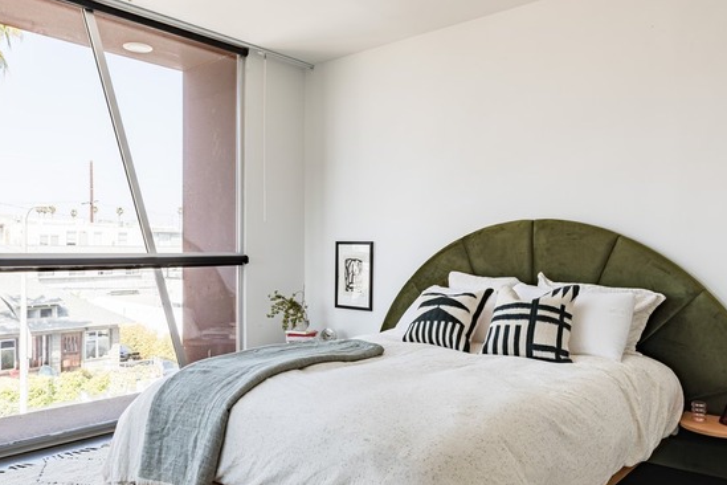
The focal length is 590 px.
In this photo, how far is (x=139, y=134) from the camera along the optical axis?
4.18m

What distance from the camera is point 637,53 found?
3340 millimetres

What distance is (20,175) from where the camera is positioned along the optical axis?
3.59 metres

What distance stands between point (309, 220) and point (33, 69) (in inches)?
90.3

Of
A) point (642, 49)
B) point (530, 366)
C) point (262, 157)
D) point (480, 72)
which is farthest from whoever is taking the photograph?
point (262, 157)

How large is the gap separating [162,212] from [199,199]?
333mm

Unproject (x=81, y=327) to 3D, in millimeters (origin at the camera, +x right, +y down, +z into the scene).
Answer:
(-1844, 562, 3873)

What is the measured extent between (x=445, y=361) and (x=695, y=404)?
1.32 metres

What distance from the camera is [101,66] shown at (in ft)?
12.9

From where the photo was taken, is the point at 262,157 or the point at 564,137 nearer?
the point at 564,137

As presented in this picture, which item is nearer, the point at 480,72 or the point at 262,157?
the point at 480,72

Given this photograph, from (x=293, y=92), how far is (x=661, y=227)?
10.4ft

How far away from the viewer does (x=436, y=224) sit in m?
4.27

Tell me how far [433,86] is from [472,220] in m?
1.04

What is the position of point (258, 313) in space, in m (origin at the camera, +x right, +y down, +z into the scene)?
(-0.85, 0.58, 4.77)

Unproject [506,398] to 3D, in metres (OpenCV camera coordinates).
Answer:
(0.51, 0.56, 2.08)

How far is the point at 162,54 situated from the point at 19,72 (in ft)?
3.37

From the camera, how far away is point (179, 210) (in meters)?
4.38

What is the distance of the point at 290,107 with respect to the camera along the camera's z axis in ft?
16.7

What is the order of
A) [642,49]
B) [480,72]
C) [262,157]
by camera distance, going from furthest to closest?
1. [262,157]
2. [480,72]
3. [642,49]

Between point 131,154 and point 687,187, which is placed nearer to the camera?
point 687,187

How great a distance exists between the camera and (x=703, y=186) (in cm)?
309

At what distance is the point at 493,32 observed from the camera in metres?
3.97
